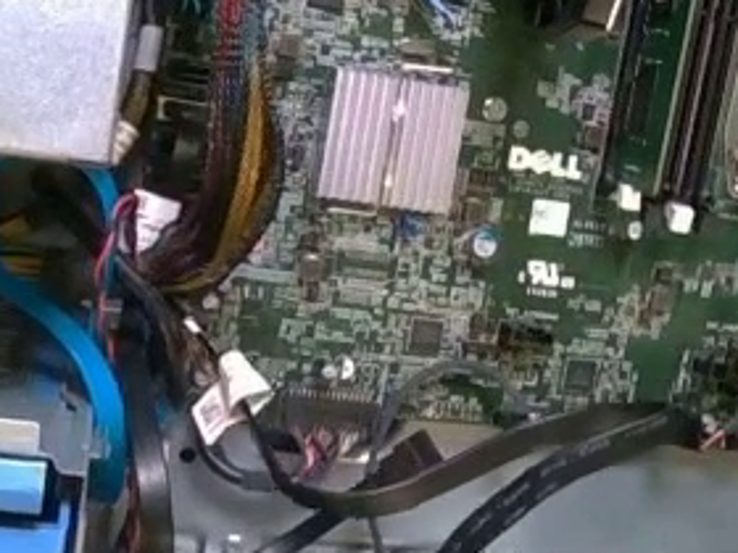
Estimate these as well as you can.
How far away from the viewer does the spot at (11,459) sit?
19.2 centimeters

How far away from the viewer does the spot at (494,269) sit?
35.2 centimeters

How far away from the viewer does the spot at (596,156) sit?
35.2 centimeters

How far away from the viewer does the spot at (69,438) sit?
20.7 centimeters

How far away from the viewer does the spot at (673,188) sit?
34.9 centimeters

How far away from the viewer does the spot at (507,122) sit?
34.3 centimeters

